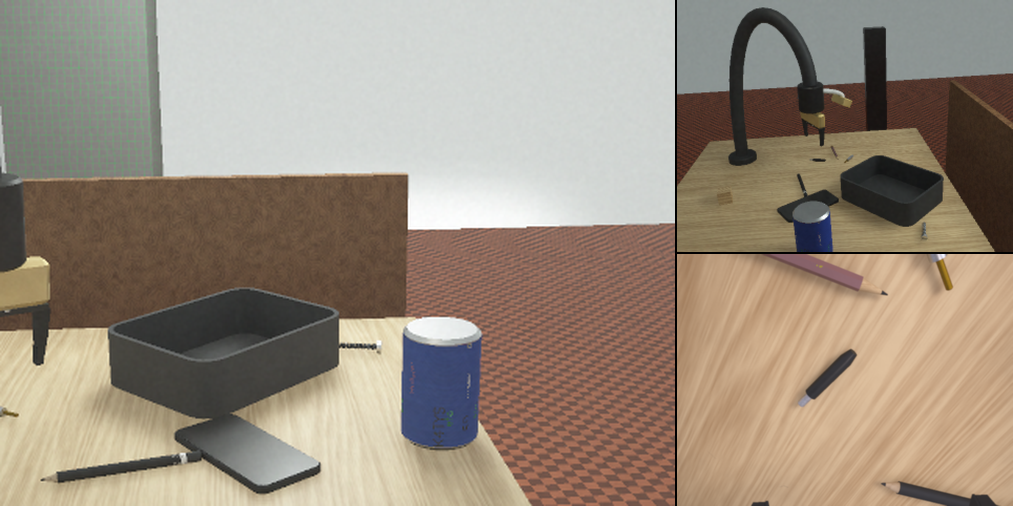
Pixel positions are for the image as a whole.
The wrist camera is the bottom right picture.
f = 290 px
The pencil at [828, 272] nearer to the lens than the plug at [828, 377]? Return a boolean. True
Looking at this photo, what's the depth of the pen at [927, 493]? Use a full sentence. From the lens, the pen at [927, 493] is about 22.9 centimetres away.
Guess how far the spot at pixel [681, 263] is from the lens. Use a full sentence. The picture puts the spot at pixel [681, 263] at a depth of 16.3 centimetres.
